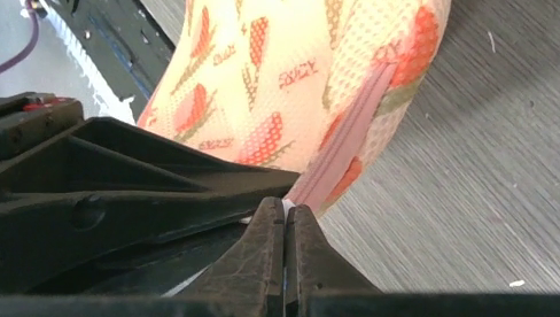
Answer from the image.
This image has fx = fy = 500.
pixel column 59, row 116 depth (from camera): 0.164 m
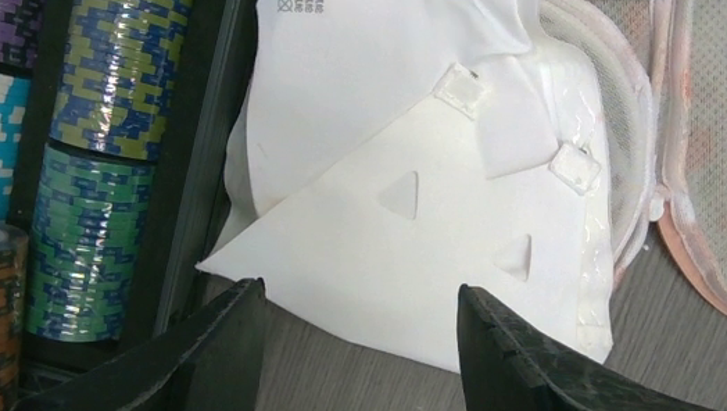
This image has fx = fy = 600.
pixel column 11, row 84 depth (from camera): 0.211 m
